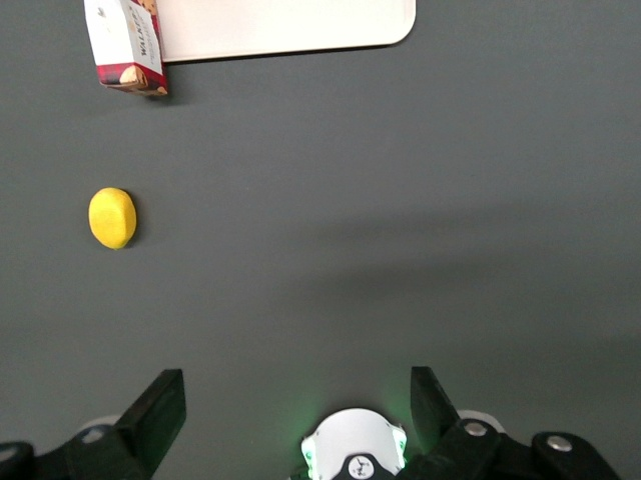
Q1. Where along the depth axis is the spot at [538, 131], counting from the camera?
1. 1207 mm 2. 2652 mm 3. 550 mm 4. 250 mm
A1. 3. 550 mm

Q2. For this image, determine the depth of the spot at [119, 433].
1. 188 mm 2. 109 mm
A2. 2. 109 mm

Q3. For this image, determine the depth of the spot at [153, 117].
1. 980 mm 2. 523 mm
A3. 2. 523 mm

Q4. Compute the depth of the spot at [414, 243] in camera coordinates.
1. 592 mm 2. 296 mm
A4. 1. 592 mm

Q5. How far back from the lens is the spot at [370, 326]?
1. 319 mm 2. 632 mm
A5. 2. 632 mm

